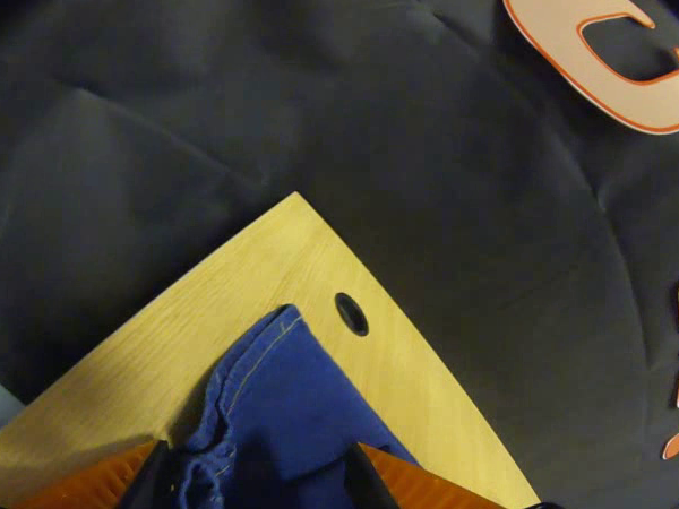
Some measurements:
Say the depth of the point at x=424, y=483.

0.102 meters

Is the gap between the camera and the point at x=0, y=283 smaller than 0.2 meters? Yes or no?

No

